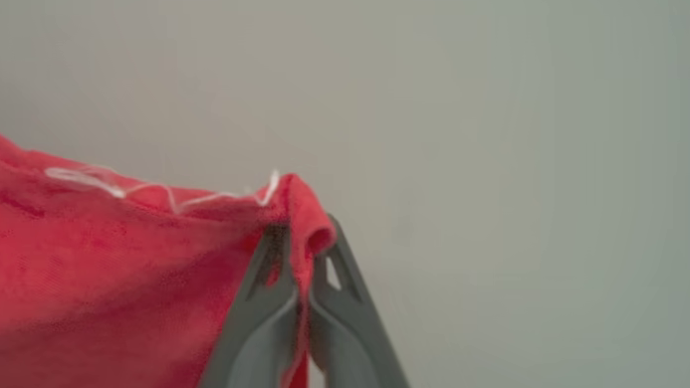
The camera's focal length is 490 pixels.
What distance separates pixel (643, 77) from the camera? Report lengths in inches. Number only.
9.1
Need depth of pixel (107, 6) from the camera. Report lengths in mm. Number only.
244
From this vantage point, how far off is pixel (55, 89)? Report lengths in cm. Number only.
27.1
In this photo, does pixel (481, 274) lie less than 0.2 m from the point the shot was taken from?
no
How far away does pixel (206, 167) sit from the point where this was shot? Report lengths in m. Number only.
0.281
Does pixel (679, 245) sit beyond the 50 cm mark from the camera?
no
